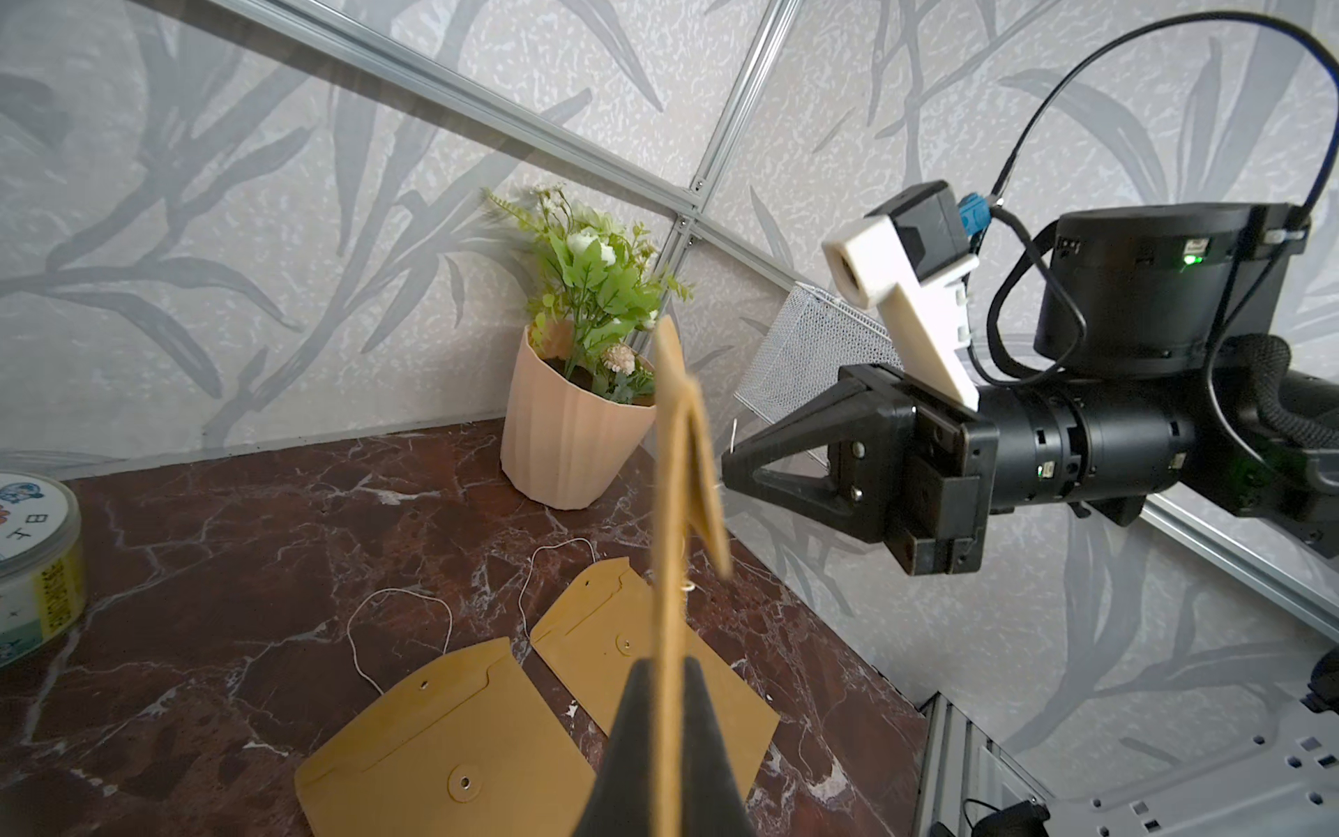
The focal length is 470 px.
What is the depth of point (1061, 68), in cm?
55.9
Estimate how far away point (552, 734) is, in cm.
40.7
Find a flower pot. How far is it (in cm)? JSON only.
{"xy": [569, 434], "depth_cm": 55.6}
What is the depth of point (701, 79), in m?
0.70
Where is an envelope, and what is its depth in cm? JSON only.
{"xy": [457, 759], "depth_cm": 36.1}
